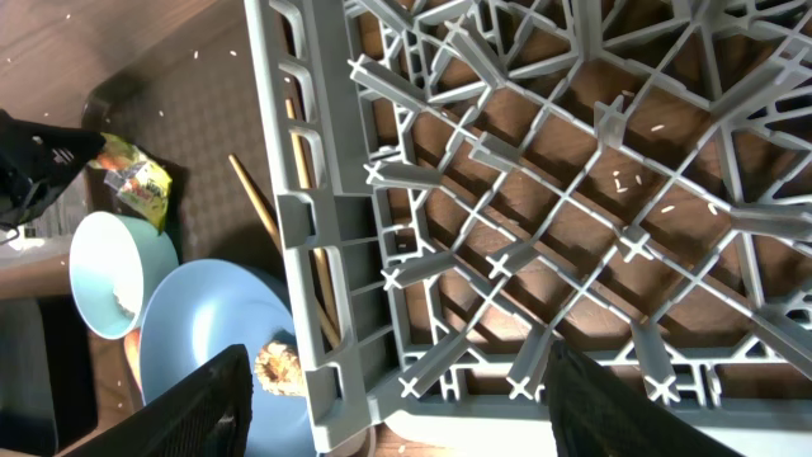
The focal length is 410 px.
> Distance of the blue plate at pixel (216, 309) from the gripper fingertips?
Approx. 32.3 centimetres.
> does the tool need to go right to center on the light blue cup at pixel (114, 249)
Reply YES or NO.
NO.
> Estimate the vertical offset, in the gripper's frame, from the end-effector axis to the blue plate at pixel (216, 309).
Down by 14.9 centimetres.
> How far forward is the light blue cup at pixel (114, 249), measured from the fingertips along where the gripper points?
Approx. 29.2 centimetres.
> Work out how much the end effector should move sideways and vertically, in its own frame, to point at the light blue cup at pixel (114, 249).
Left by 29.3 centimetres; down by 12.1 centimetres.
